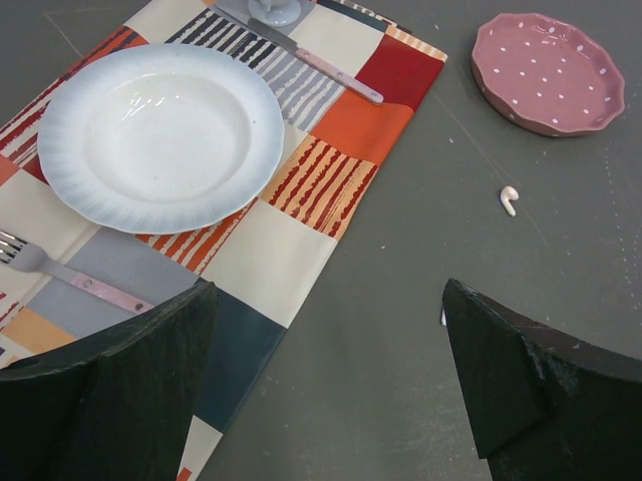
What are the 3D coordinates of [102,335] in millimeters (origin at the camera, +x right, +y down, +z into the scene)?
(-54, 23, 94)

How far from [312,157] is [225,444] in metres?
0.267

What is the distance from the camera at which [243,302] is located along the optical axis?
334 mm

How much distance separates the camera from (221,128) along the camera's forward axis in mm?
385

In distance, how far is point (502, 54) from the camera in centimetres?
49.4

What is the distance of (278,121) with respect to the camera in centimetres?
36.5

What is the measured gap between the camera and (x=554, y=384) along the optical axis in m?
0.076

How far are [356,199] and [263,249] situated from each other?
10.0cm

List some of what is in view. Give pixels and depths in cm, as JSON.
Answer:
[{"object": "fork", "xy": [70, 276], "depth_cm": 32.0}, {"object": "knife", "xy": [321, 68], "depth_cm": 44.9}]

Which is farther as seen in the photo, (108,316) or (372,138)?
(372,138)

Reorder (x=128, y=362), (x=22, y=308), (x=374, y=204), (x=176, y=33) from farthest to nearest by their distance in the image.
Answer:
(x=176, y=33) → (x=374, y=204) → (x=22, y=308) → (x=128, y=362)

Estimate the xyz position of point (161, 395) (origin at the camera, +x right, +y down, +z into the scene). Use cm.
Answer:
(-4.4, 4.1, 10.4)

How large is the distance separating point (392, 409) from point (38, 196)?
357 mm

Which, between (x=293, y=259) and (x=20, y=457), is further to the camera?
(x=293, y=259)

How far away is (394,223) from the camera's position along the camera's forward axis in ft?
1.267

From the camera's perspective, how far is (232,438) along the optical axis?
0.295 m

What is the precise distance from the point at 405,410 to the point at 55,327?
0.288 meters

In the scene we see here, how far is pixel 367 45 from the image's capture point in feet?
1.549
